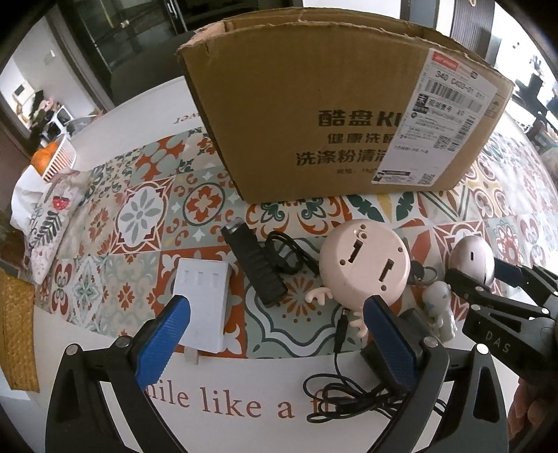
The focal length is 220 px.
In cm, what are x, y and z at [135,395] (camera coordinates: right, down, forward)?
(-4.1, 4.6, 3.9)

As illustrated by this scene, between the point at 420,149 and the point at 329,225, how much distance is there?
104mm

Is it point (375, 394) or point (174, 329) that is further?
point (375, 394)

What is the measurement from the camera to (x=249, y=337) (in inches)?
6.28

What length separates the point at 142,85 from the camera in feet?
1.431

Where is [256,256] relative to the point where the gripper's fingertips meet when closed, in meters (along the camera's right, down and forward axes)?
(-0.015, -0.020, 0.027)

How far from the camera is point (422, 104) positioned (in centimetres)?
9.1

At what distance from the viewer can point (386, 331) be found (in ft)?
0.257

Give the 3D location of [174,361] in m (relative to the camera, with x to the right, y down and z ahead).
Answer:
(-0.093, 0.114, 0.156)

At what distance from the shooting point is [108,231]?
22.6 cm

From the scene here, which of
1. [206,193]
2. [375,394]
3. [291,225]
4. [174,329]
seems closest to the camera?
[174,329]

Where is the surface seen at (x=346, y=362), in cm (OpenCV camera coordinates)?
(5.5, 9.9, 14.1)

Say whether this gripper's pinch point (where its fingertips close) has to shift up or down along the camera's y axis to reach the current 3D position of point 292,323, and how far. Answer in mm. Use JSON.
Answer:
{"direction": "down", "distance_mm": 34}

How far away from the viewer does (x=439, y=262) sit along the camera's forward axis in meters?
0.159

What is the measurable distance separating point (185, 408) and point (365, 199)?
26.5 centimetres

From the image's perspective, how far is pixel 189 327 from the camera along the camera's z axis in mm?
152

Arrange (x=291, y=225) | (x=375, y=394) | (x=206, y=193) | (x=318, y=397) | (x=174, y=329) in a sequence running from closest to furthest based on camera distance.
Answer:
(x=174, y=329) → (x=375, y=394) → (x=318, y=397) → (x=291, y=225) → (x=206, y=193)

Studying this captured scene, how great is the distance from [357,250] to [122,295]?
0.239 metres

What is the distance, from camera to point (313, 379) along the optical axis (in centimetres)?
14.0

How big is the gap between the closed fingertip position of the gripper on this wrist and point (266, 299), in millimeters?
19

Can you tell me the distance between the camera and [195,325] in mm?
152

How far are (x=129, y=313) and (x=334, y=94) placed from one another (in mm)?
261

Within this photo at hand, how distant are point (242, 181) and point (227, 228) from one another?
4.0 centimetres

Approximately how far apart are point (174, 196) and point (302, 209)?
5.82 inches

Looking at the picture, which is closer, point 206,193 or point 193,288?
point 193,288

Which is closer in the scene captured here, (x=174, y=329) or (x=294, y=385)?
(x=174, y=329)

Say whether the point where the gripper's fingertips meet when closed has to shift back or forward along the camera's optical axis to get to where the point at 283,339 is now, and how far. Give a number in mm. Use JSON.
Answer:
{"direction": "forward", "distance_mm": 26}
